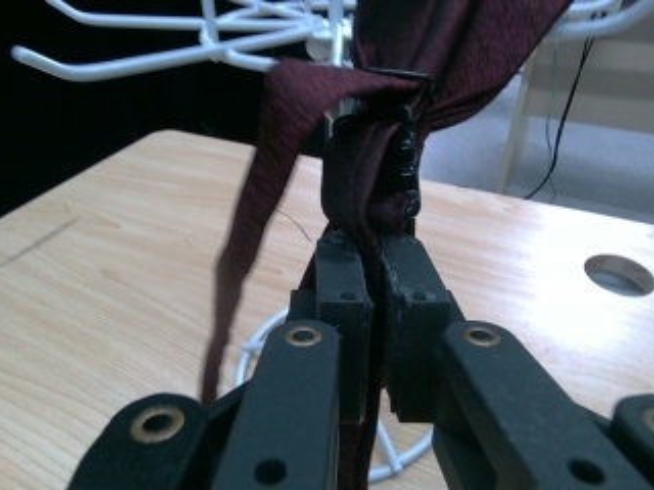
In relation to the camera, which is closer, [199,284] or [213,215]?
[199,284]

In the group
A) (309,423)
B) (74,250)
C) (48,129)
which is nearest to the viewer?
(309,423)

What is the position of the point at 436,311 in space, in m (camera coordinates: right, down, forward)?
(0.019, 0.011, 0.076)

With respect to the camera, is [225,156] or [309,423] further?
[225,156]

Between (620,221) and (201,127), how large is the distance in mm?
1276

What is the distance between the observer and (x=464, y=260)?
0.363 metres

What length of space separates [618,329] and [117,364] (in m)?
0.340

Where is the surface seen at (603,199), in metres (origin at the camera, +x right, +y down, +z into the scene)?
(0.997, -0.166, 1.582)

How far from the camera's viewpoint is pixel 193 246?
1.288ft

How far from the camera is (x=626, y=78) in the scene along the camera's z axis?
1.208m

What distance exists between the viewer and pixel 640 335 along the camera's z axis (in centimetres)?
29.6

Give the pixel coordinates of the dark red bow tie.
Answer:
(430, 52)

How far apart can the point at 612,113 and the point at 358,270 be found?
4.897 feet

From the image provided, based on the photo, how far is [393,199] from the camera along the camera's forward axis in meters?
0.104

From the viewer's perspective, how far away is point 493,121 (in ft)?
7.231

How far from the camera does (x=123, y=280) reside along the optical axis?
361 mm

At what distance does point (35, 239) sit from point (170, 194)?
0.421ft

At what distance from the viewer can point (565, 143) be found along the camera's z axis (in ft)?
6.306
